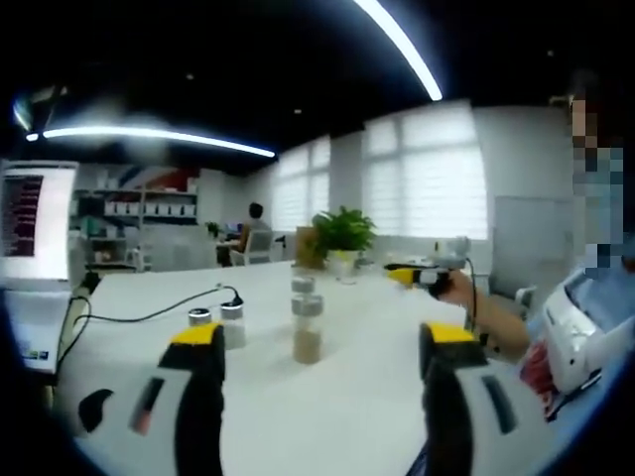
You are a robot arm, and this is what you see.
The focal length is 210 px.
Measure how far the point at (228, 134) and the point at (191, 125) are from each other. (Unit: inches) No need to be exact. 32 in
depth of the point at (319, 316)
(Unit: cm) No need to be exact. 33 cm
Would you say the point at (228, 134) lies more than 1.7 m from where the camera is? Yep
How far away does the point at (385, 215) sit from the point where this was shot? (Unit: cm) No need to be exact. 270 cm
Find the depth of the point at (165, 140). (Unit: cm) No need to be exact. 334 cm
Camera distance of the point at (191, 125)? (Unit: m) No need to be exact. 2.86 m
